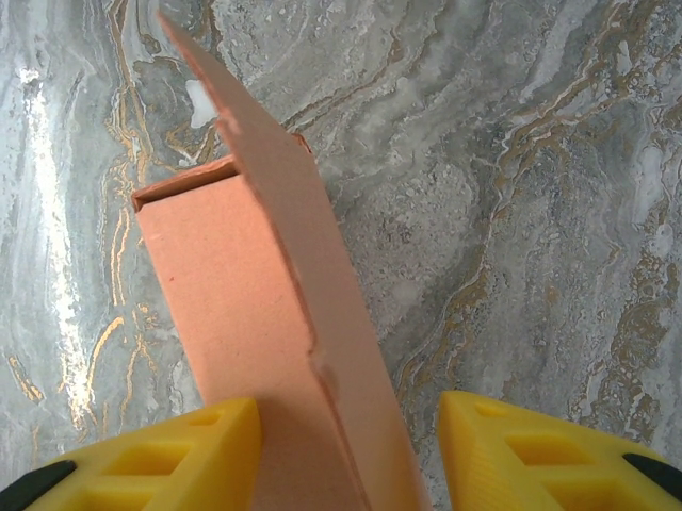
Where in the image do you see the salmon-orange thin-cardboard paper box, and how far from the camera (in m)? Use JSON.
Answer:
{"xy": [214, 299], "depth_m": 0.090}

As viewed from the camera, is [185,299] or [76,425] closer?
[185,299]

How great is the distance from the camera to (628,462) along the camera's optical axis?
61 mm

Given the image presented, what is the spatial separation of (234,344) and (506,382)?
163 mm

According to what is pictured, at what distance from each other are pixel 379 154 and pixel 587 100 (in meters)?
0.108

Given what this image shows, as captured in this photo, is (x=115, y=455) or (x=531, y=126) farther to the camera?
(x=531, y=126)

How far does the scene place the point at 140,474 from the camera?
0.233 ft

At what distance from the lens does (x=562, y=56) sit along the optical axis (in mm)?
202

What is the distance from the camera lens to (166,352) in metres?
0.190

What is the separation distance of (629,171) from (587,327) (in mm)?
81

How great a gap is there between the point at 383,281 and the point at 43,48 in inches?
7.17

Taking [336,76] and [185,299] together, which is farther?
[336,76]

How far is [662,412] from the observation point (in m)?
0.216

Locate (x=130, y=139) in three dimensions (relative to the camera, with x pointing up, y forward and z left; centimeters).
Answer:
(5.2, 18.4, 9.5)

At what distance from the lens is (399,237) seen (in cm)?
19.8

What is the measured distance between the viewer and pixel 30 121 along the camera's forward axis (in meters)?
0.180

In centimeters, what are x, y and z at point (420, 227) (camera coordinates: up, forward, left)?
(1.4, 19.9, -3.7)

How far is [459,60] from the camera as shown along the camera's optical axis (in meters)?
0.197
